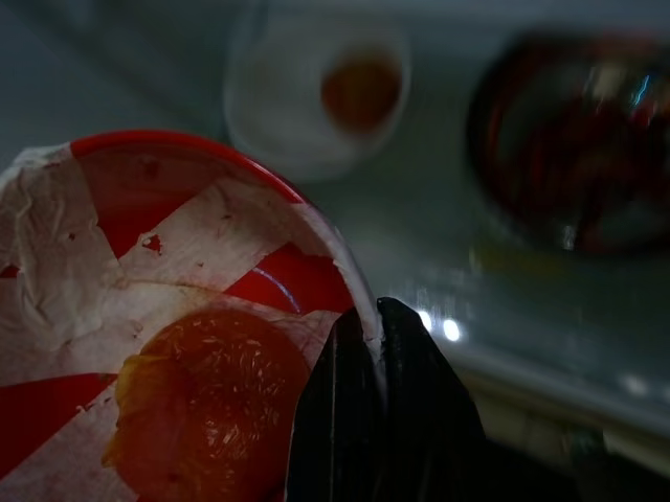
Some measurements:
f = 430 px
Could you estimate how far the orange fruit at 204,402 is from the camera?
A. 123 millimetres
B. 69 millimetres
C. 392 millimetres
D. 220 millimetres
A.
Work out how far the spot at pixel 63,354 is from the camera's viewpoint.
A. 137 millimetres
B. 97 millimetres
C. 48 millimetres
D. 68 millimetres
A.
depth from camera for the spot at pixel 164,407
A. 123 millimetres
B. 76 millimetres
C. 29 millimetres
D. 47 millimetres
A.
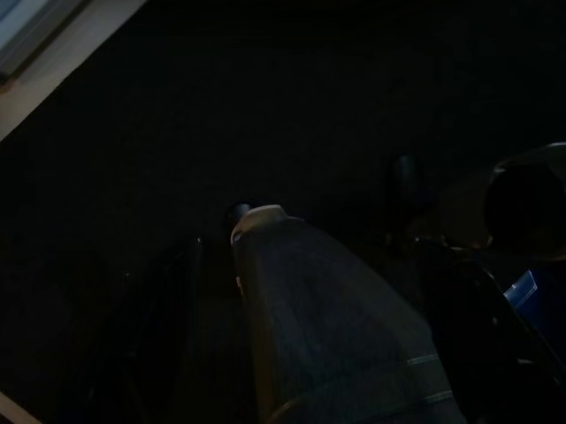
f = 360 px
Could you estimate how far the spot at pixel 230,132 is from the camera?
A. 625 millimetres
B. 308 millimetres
A.
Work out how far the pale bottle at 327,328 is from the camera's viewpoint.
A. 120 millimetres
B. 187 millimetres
A.
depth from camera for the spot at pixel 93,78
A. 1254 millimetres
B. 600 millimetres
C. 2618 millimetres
B.
